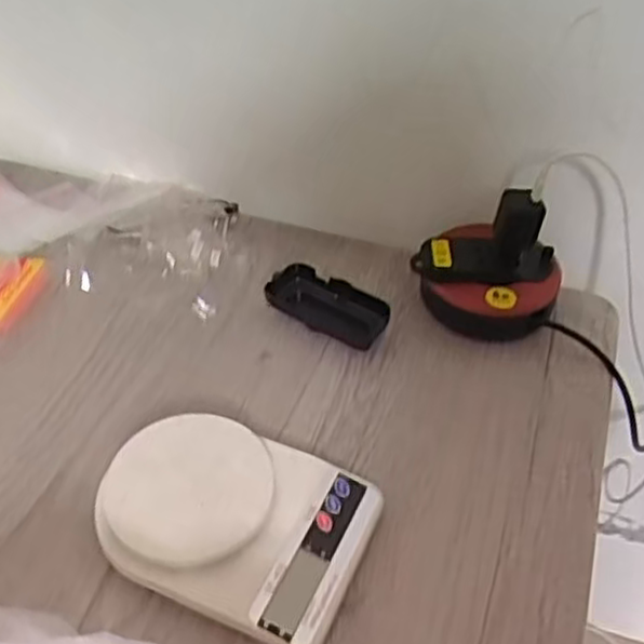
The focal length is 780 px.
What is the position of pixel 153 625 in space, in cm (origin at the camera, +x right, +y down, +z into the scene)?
(-10.4, 18.8, 49.3)

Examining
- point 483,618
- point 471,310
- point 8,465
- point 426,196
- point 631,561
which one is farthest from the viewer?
point 631,561

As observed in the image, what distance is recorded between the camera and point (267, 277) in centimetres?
72.5

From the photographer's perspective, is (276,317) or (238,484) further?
(276,317)

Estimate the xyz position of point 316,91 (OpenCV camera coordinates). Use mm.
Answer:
(-5, -185, 625)

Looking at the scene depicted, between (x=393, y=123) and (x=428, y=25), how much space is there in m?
0.164

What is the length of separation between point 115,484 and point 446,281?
309mm

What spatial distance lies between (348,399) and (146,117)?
1.170 feet

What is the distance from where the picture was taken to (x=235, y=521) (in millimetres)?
524

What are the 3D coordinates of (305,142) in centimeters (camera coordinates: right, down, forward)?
(-1.5, -16.3, 71.0)

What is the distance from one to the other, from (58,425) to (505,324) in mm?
367

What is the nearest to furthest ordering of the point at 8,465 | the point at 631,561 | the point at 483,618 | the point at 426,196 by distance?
the point at 483,618 → the point at 8,465 → the point at 426,196 → the point at 631,561

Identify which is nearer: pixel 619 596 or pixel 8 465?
pixel 8 465

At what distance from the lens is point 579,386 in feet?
2.080

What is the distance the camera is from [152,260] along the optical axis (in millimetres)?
692

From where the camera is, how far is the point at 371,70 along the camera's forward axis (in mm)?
565

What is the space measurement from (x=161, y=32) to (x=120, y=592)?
1.478 ft

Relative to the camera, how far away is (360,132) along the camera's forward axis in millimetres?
669

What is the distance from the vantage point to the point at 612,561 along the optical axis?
1.038 m

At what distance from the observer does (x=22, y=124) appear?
33.14 inches

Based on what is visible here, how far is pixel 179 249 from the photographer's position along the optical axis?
70.4 centimetres

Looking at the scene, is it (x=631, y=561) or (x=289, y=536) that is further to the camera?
(x=631, y=561)

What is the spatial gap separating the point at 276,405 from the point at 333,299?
0.117 metres
